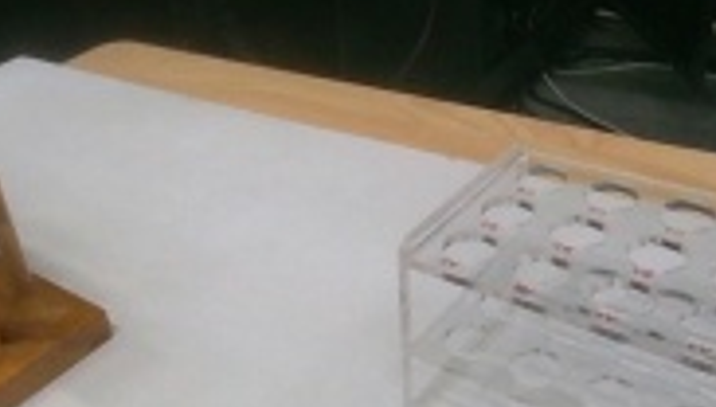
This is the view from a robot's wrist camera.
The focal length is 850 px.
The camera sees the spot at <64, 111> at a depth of 57 centimeters.
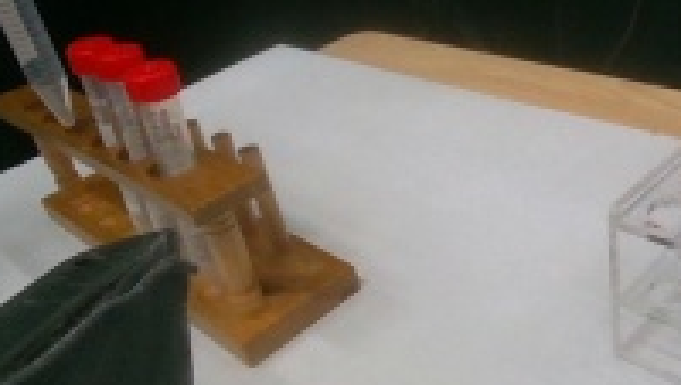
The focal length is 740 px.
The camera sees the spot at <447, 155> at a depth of 47 centimeters.
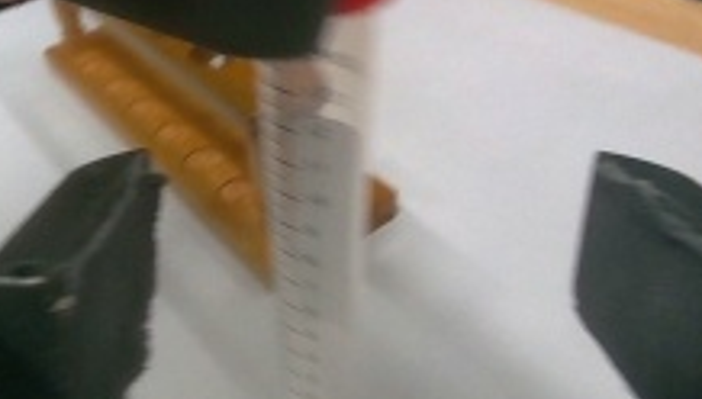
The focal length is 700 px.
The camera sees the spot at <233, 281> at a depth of 28 centimeters.
